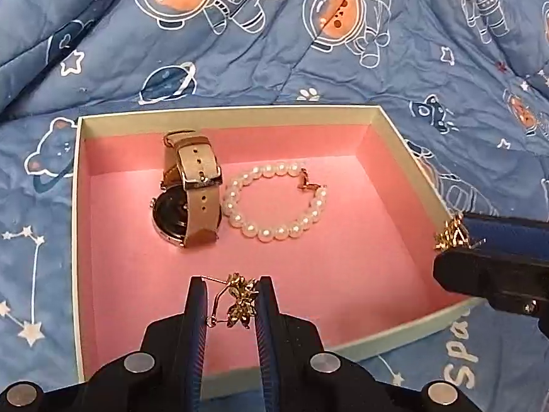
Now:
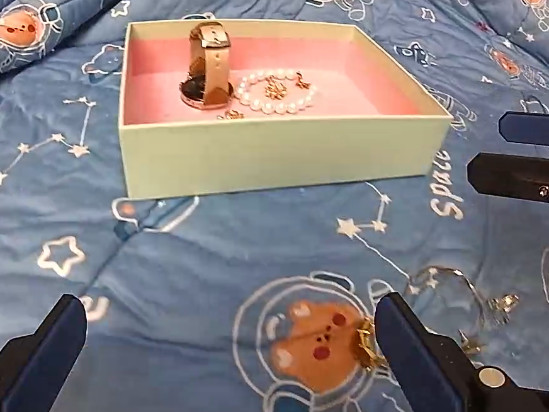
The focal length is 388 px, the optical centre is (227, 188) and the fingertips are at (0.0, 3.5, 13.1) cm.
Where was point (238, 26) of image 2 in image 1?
[230, 115]
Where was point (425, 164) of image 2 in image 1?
[446, 326]
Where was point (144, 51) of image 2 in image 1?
[102, 152]
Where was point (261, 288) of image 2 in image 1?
out of view
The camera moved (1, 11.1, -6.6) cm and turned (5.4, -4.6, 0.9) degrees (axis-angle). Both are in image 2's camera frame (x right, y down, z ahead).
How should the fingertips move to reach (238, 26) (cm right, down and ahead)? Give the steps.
Match in image 1: (230, 115)
Lens distortion: too large to triangulate
Depth by eye ~ 29.7 cm
Right of the camera ~ 0.9 cm
Down from the camera ~ -13.2 cm
Offset = (right, down, depth) - fingertips = (0.9, -13.2, 29.7) - (0.0, 3.5, 13.1) = (0.9, -16.7, 16.6) cm
Is that point where the fingertips would close? no
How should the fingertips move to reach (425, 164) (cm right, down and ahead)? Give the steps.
Match in image 1: (446, 326)
Lens distortion: too large to triangulate
Depth by eye ~ 23.5 cm
Right of the camera ~ 13.2 cm
Down from the camera ~ -1.6 cm
Offset = (right, down, depth) - fingertips = (13.2, -1.6, 23.5) - (0.0, 3.5, 13.1) = (13.2, -5.1, 10.4) cm
Is that point where the fingertips would close? no
